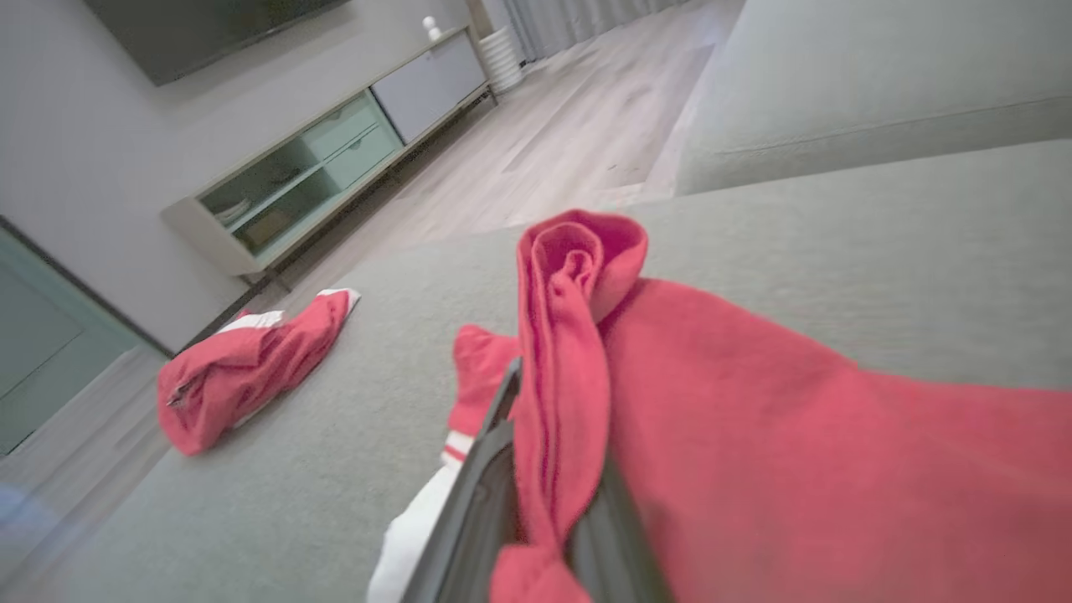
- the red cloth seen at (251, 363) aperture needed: 0.072 m
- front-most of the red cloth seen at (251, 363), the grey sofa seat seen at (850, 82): the red cloth
